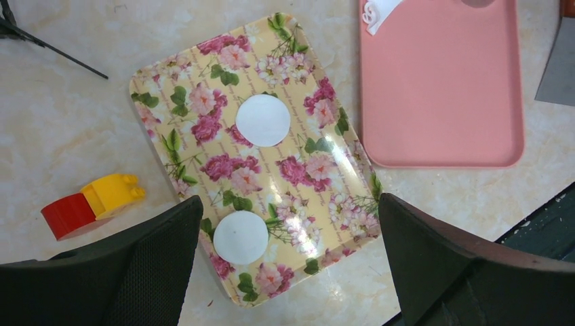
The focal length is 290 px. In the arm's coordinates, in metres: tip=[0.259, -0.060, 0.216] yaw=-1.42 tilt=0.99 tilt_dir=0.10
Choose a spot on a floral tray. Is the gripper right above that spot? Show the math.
Floral tray: pixel (304, 181)
Going straight down, the gripper lands at: (278, 200)
Gap right in the image ≈ 0.032 m
Gap up in the image ≈ 0.021 m
Image right, in the arm's axes = (cos(yaw), sin(yaw)) = (cos(-1.42), sin(-1.42)) = (0.150, -0.989)
Image up, in the arm's axes = (-sin(yaw), cos(yaw)) = (0.989, 0.150)
Move = gap right × image right + gap up × image up = 0.032 × (0.150, -0.989) + 0.021 × (0.989, 0.150) = (0.026, -0.028) m
Goal = tip + move = (0.259, -0.060) + (0.026, -0.028) = (0.285, -0.088) m
Distance to move = √(0.026² + (-0.028)²) = 0.038 m
Lined up (within 0.02 m)? 0.038 ≥ 0.02, so no
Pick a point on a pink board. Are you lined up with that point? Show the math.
Pink board: pixel (442, 103)
Going straight down, the gripper lands at: (278, 200)
Gap right in the image ≈ 0.215 m
Gap up in the image ≈ 0.125 m
Image right, in the arm's axes = (cos(yaw), sin(yaw)) = (cos(-1.42), sin(-1.42)) = (0.150, -0.989)
Image up, in the arm's axes = (-sin(yaw), cos(yaw)) = (0.989, 0.150)
Move = gap right × image right + gap up × image up = 0.215 × (0.150, -0.989) + 0.125 × (0.989, 0.150) = (0.156, -0.194) m
Goal = tip + move = (0.259, -0.060) + (0.156, -0.194) = (0.415, -0.254) m
Distance to move = √(0.156² + (-0.194)²) = 0.249 m
Lined up (within 0.02 m)? 0.249 ≥ 0.02, so no
